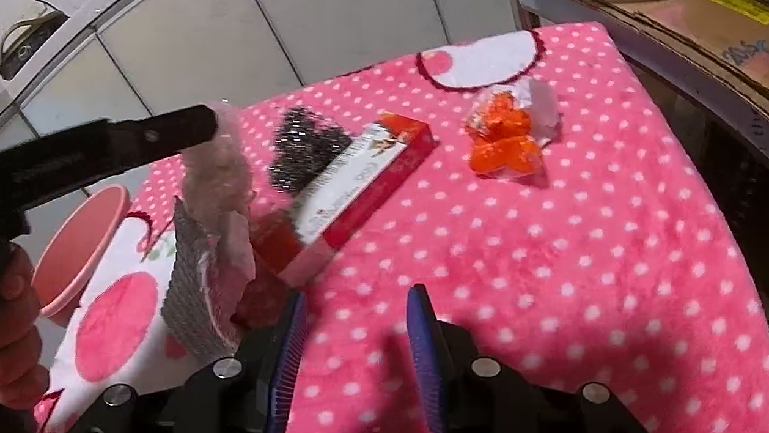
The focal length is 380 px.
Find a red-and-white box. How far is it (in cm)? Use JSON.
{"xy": [298, 240], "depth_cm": 21.3}
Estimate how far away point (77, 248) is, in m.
0.474
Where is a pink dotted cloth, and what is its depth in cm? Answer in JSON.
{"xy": [610, 273], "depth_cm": 14.6}
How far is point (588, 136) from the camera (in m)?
0.205
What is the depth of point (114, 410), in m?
0.057
